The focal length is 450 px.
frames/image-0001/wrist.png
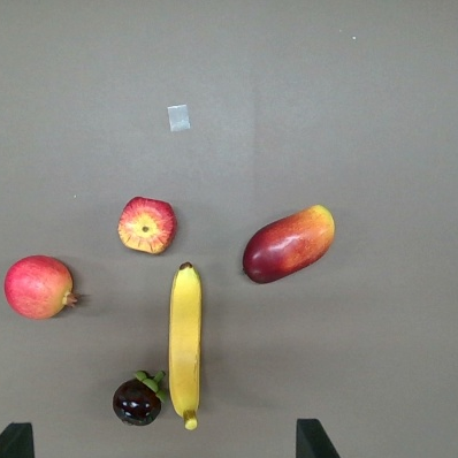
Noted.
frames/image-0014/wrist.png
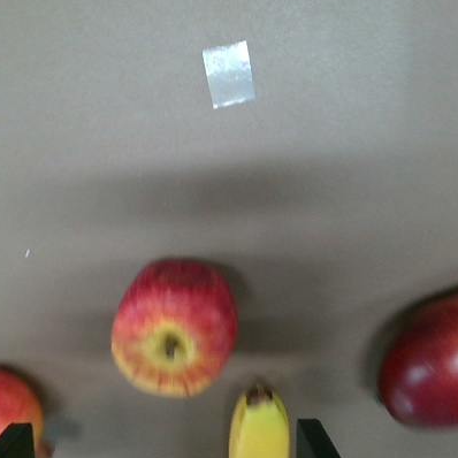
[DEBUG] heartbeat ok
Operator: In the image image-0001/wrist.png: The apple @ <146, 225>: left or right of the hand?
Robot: left
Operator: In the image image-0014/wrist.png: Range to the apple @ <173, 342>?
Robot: 225 millimeters
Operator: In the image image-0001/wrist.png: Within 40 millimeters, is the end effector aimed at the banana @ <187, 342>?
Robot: no
